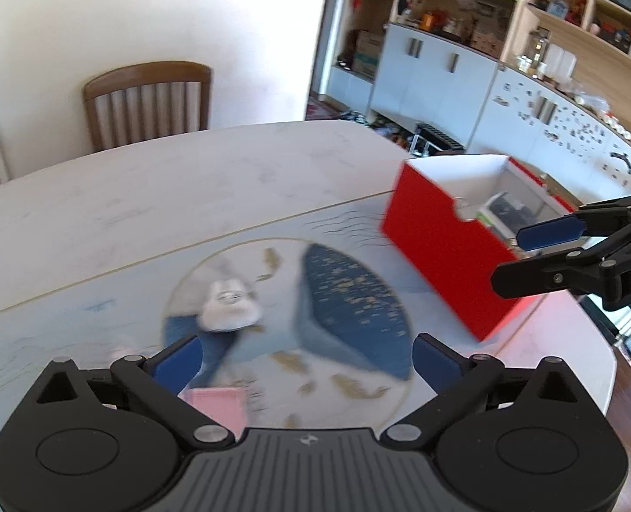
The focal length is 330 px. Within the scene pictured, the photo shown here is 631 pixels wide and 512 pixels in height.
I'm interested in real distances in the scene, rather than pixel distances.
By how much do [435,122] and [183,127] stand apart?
1.788 meters

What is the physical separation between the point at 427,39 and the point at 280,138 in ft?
6.788

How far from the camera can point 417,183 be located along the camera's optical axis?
0.361 meters

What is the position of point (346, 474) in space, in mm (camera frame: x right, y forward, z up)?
(6, 49, -38)

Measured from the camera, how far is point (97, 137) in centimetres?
89.8

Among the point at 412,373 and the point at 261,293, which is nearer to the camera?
the point at 412,373

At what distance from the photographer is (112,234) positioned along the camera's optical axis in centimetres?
35.0

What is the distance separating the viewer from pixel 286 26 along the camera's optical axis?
3.483ft

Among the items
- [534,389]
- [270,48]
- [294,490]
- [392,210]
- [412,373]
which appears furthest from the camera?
[270,48]

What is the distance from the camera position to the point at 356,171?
547 millimetres

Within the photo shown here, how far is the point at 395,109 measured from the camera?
2.399m

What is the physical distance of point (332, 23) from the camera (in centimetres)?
249.1

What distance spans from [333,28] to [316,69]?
487 millimetres

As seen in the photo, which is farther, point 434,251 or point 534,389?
point 434,251

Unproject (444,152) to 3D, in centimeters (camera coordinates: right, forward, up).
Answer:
(86.4, 201.3, 69.1)

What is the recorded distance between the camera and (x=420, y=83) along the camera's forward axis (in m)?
2.107

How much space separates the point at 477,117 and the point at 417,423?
2267mm

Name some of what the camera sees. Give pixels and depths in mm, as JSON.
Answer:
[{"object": "pink block", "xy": [220, 407], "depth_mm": 230}, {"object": "red box", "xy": [448, 247], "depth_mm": 342}]
